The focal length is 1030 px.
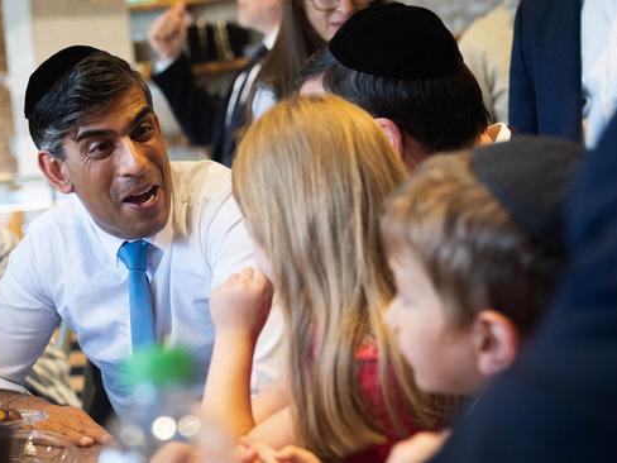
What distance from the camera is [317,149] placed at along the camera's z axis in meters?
1.25

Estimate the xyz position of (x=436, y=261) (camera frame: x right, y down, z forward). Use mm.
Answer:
(105, 24, 841)

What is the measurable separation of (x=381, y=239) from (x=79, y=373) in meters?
2.38

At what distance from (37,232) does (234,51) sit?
180 inches

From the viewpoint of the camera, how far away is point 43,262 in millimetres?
2114

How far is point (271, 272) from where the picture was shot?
1.29 m

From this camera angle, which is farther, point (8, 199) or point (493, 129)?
point (8, 199)

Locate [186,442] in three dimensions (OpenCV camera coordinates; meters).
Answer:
(-0.12, 0.21, 1.04)

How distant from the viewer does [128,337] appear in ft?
6.89

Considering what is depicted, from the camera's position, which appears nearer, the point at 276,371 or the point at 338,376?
the point at 338,376

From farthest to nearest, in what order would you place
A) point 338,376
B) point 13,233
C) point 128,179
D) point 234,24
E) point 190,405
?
1. point 234,24
2. point 13,233
3. point 128,179
4. point 338,376
5. point 190,405

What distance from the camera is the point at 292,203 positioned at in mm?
1240

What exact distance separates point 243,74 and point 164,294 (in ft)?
3.95

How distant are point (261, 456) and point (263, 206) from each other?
300mm

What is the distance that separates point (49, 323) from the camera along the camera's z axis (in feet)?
7.14

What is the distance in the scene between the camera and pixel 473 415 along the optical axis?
71 cm

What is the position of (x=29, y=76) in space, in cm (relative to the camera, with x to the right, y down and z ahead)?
(-55, -31, 202)

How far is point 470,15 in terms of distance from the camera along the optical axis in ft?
13.3

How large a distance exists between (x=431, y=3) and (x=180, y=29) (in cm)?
115

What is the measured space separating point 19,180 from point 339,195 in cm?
232

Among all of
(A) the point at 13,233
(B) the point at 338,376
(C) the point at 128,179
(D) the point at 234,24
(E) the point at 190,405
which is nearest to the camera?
(E) the point at 190,405

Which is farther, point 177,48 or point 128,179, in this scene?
point 177,48

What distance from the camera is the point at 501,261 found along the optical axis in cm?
80
